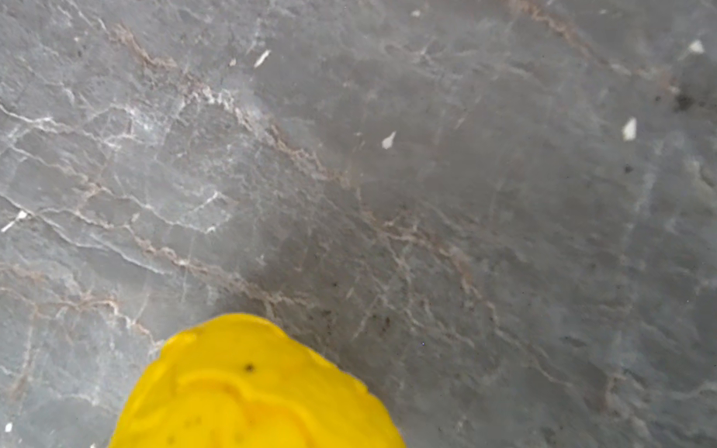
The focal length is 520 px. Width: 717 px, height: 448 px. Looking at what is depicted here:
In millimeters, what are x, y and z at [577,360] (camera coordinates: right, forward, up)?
(50, 140, -30)

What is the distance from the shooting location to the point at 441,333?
13.8 centimetres

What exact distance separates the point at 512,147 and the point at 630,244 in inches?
1.35

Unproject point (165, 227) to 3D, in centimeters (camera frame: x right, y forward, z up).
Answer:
(-5.2, 13.2, -0.1)

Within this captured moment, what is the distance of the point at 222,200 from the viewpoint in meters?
0.133

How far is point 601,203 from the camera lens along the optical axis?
0.140m

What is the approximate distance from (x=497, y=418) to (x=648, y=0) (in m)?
0.102

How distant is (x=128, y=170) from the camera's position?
0.131m

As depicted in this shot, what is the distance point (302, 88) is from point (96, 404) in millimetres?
96

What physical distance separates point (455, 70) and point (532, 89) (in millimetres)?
19

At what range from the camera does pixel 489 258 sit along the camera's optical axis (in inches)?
5.44

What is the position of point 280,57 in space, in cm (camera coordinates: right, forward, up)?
(-2.1, 13.4, 4.1)

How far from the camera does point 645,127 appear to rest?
141mm

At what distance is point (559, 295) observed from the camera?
0.140 m

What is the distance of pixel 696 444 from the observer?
0.142 metres

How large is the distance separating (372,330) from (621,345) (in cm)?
5.8

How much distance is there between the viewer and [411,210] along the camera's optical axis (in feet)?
0.449

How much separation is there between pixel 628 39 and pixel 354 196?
0.246 feet
